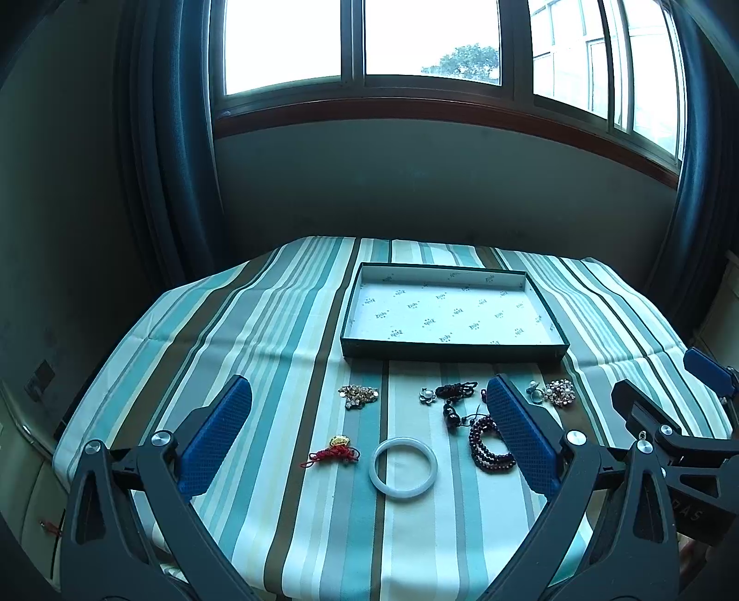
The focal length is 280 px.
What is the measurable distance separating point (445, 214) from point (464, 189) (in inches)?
4.34

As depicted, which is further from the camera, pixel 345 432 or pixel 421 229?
pixel 421 229

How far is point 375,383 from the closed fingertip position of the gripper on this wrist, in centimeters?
22.7

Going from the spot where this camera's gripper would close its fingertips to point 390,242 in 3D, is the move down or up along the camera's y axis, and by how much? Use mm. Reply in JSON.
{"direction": "up", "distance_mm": 181}

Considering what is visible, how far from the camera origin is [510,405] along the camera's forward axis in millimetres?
89

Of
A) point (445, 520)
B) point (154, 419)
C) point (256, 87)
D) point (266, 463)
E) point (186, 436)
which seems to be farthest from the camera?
point (256, 87)

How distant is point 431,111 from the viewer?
0.714 metres

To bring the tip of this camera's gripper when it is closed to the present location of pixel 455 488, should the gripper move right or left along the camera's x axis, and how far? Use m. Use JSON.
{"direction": "right", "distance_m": 0.085}

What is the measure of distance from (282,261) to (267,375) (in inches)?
14.71

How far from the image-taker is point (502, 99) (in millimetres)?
722

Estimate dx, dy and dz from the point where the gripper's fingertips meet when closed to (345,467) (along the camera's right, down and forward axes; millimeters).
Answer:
(-25, 136, 122)

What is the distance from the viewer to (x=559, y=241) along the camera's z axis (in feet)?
2.920

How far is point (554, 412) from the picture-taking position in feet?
0.931

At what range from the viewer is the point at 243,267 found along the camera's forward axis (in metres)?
0.651

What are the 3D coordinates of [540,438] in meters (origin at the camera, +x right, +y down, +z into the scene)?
(0.052, 0.043, 0.068)

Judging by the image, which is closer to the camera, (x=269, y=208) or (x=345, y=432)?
(x=345, y=432)

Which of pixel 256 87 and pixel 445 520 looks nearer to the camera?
pixel 445 520

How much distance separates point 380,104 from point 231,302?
2.310ft

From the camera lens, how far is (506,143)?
2.416 feet

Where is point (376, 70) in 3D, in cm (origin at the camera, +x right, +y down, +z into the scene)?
(2.3, -81.0, 76.9)

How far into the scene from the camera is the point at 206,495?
0.206 meters

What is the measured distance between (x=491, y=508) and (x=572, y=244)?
1047 millimetres

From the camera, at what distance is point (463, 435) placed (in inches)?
10.93

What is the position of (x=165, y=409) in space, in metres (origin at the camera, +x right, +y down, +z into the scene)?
(-0.276, 0.149, 0.288)

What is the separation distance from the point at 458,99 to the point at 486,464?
0.958 metres

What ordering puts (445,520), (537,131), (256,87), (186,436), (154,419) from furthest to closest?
(256,87) > (537,131) > (154,419) > (445,520) > (186,436)

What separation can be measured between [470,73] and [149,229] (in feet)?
3.967
